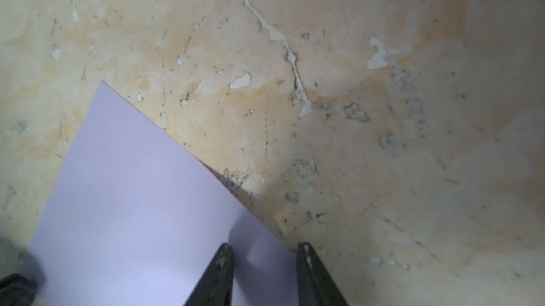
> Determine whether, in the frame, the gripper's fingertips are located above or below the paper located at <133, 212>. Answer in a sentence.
The gripper's fingertips appear below the paper located at <133, 212> in the frame.
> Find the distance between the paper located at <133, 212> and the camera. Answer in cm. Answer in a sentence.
By my estimate, the paper located at <133, 212> is 11.6cm from the camera.
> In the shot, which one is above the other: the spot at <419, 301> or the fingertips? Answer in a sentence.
The fingertips appear above the spot at <419, 301> in the shot.
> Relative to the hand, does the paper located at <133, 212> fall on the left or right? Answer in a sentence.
Relative to my fingers, the paper located at <133, 212> is on my left.
